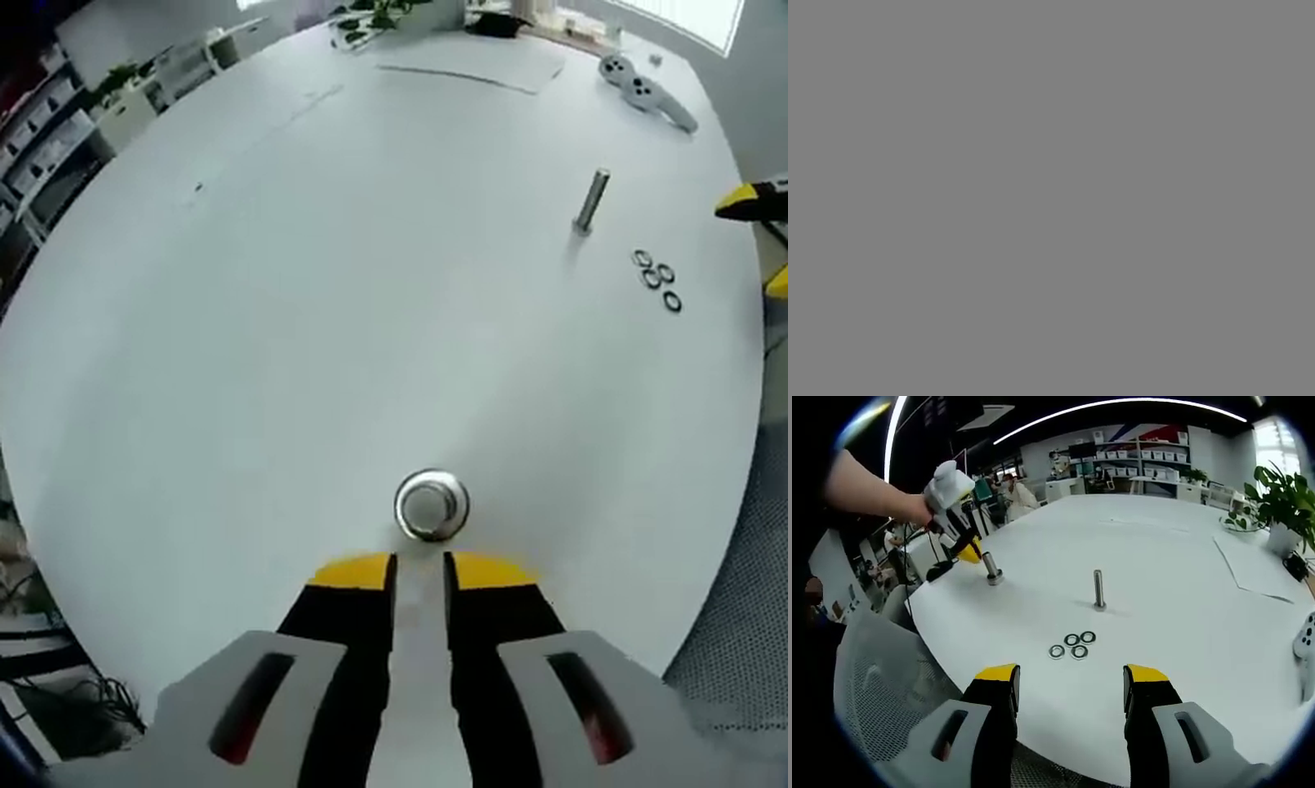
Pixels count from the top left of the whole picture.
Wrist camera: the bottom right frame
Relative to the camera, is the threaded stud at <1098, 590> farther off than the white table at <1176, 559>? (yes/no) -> no
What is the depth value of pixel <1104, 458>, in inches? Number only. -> 119.3
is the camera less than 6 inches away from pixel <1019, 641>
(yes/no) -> no
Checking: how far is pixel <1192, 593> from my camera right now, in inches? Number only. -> 8.8
